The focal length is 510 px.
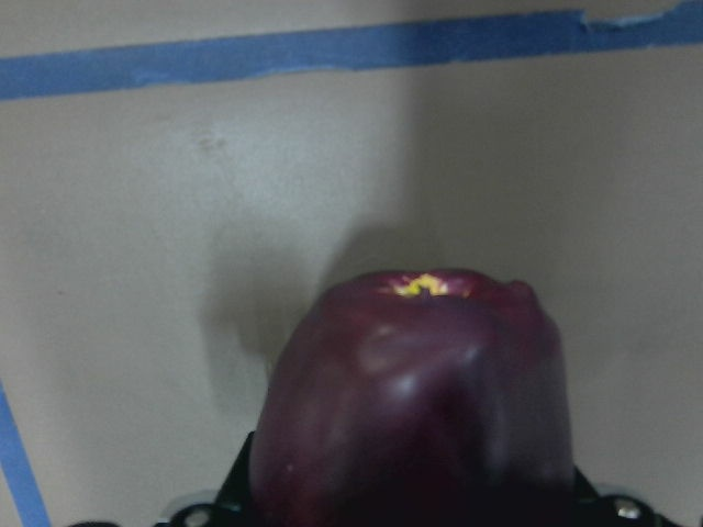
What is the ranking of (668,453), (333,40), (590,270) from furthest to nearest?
1. (668,453)
2. (590,270)
3. (333,40)

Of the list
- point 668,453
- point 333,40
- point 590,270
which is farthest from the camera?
point 668,453

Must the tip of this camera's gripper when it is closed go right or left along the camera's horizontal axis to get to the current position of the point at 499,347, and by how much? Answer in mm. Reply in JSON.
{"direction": "right", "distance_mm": 26}

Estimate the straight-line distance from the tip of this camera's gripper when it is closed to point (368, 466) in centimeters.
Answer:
3.6

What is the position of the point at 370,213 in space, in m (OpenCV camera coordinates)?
(0.004, -0.014, 0.140)

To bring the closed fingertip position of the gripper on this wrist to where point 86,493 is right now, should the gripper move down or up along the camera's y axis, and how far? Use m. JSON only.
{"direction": "down", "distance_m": 0.020}

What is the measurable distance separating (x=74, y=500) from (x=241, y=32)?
161 millimetres

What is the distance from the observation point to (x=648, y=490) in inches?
6.82

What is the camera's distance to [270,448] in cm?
13.6

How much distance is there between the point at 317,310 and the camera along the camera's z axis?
0.144 meters

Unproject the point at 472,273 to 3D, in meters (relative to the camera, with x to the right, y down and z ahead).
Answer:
(0.034, 0.002, 0.146)

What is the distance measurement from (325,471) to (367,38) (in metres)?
0.108

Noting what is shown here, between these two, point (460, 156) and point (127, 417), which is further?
point (127, 417)

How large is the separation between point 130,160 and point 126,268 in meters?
0.031

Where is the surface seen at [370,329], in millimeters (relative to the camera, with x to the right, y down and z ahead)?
(4, 17, 132)

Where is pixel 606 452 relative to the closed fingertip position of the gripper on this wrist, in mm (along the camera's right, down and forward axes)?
(71, 4, 7)

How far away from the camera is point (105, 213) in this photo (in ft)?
0.459

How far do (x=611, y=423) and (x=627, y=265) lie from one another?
54 mm

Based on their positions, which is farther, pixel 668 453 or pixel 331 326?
pixel 668 453

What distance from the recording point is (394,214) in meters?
0.140

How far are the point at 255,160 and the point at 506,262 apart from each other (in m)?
0.075

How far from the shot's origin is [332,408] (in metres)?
0.129

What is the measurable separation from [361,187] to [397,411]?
5.9 cm

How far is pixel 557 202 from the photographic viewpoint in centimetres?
13.9

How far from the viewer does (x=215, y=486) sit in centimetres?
12.0

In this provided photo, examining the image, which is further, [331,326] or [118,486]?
[118,486]

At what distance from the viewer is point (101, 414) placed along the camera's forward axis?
162 millimetres
